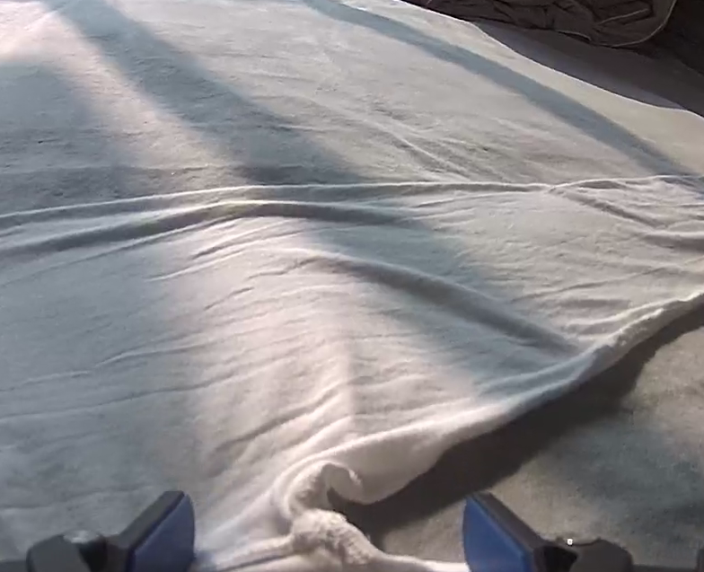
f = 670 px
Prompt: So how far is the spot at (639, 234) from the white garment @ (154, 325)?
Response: 28.8 cm

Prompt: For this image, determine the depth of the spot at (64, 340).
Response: 20.5 cm

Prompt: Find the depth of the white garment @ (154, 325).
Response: 22.2 cm

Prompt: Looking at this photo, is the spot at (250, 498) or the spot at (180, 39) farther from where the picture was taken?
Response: the spot at (180, 39)

